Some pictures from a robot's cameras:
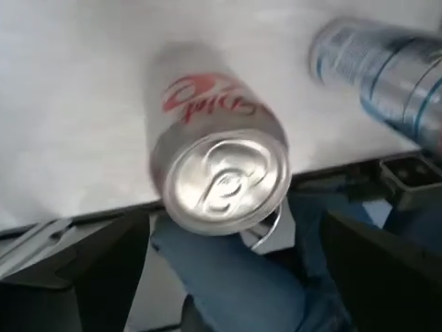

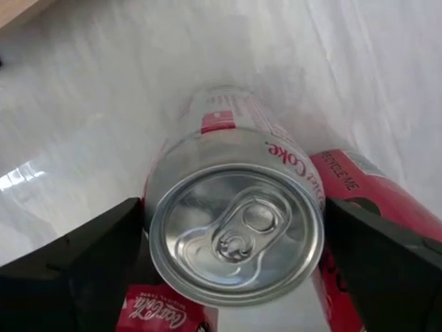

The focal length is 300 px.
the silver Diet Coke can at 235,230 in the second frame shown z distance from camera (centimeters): 9
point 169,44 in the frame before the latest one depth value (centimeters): 21
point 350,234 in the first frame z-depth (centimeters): 9
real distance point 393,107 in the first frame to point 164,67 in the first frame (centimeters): 15
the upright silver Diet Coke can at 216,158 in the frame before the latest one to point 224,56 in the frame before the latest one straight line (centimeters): 13
